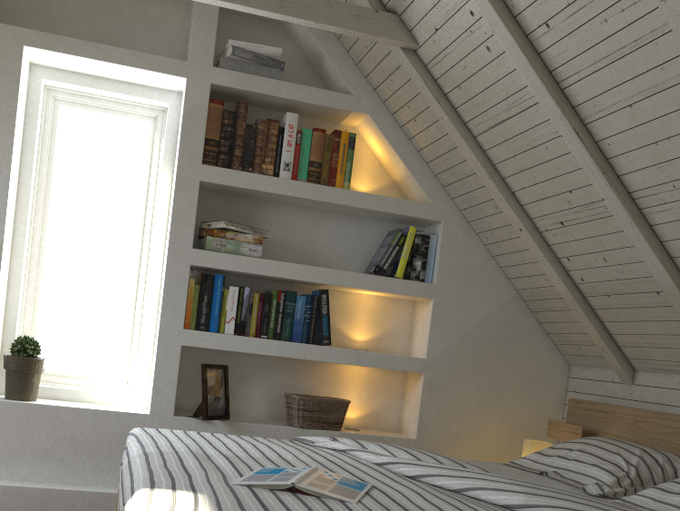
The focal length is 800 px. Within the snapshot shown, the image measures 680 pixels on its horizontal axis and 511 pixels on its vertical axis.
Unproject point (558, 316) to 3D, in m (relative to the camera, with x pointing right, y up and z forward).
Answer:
(0.92, -0.26, 3.37)

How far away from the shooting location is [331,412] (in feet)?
10.8

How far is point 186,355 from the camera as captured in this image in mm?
3349

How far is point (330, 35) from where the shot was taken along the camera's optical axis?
3.42 metres

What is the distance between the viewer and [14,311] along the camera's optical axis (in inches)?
126

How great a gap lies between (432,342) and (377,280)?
0.36m

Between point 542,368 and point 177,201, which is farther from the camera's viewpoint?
point 542,368

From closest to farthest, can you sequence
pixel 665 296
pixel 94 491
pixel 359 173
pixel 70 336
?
1. pixel 665 296
2. pixel 94 491
3. pixel 70 336
4. pixel 359 173

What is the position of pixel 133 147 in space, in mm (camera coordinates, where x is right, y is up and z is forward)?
(-887, 455, 3532)

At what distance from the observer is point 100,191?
3.48 metres

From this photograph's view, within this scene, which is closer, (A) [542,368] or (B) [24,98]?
(B) [24,98]

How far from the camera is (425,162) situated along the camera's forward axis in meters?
3.48

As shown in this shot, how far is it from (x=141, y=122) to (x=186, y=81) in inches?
16.0

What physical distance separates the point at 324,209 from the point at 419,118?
56cm

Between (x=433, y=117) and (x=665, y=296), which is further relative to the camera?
(x=433, y=117)

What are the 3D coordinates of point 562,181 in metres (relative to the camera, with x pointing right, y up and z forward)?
(0.74, 0.24, 2.73)

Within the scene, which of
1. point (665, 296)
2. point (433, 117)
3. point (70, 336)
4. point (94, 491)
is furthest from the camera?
point (70, 336)

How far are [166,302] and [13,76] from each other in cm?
99

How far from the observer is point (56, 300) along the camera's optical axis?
11.1ft

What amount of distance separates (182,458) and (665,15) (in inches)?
60.9

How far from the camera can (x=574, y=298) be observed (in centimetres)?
308

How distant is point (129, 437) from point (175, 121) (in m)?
1.46

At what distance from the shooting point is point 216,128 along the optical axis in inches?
130
